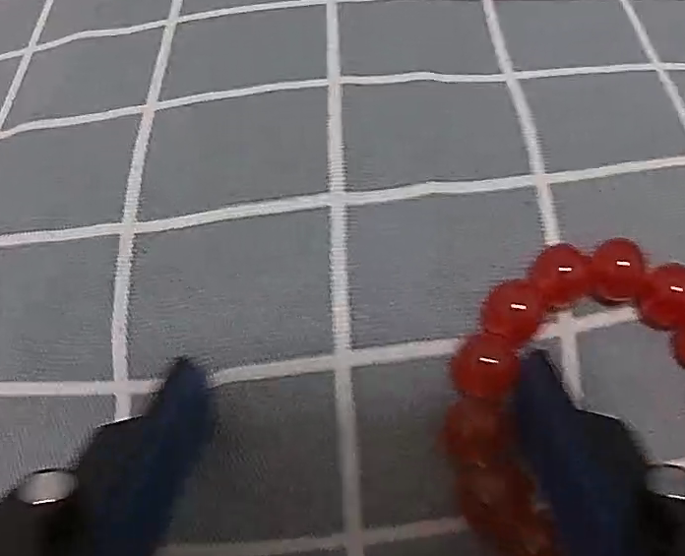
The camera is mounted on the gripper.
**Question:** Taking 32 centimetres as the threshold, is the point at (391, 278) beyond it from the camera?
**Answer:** No

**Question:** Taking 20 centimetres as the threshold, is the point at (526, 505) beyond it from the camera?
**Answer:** No

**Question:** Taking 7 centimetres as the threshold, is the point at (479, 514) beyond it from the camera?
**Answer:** Yes

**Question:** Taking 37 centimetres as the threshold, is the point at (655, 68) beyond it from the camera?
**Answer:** No

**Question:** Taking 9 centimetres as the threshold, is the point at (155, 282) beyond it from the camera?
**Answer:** Yes

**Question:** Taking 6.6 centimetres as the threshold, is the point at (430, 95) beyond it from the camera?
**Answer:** Yes

